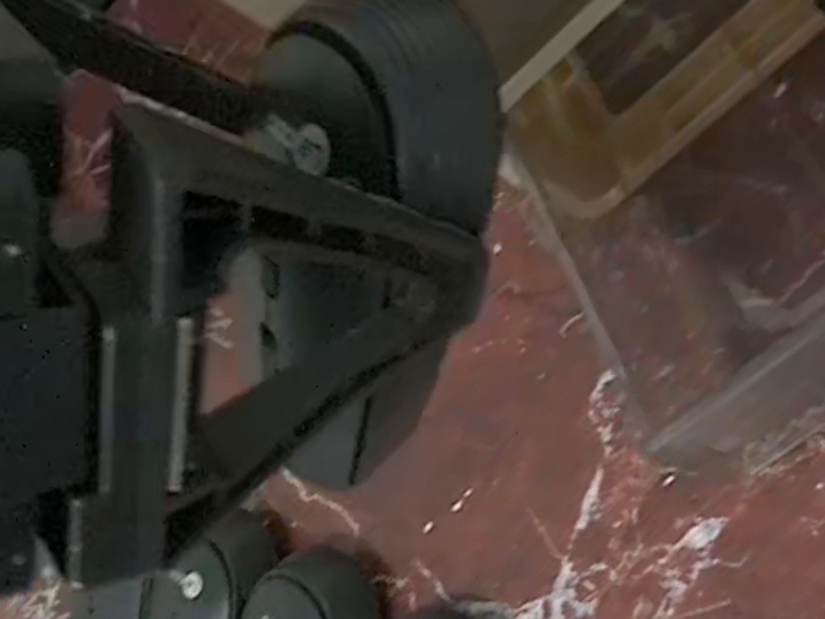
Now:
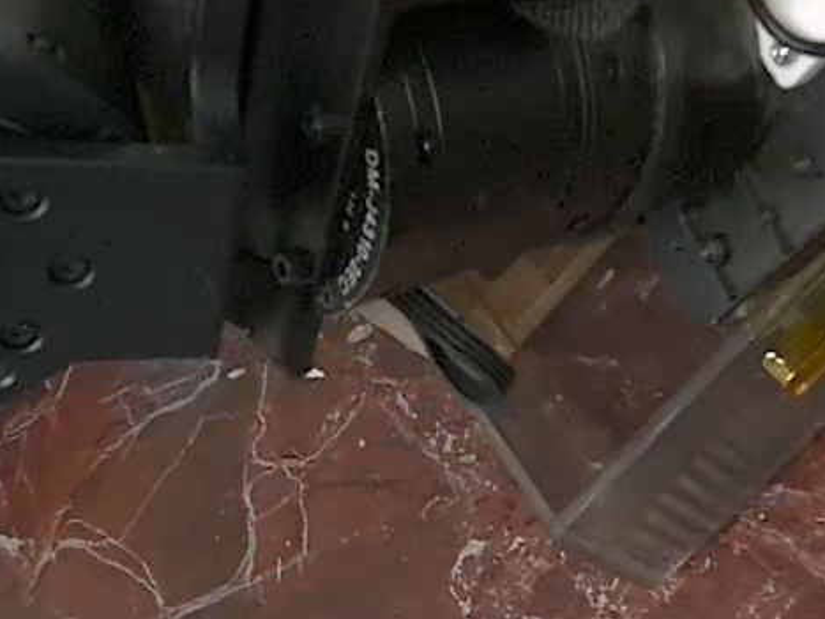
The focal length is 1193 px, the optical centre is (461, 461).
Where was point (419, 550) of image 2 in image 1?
[557, 369]
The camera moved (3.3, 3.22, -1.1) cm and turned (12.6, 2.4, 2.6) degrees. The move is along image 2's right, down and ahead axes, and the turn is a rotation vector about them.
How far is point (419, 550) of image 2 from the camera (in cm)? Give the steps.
Same point in image 1: (557, 369)
Lens distortion: small
Corrected for the turn = (557, 369) rotated by (-12.6, -2.4, -2.6) degrees = (509, 629)
Parallax in x = 509 - 419 = 90 px
Pixels from centre = 509 - 461 = 48 px
Depth = (focal length · move right - pixels from centre · move ahead) / parallax = (1193 · 3.3 - 48 · (-1.1)) / 90 = (3936.9 - (-52.8)) / 90 = 3989.7 / 90 = 44.3 cm
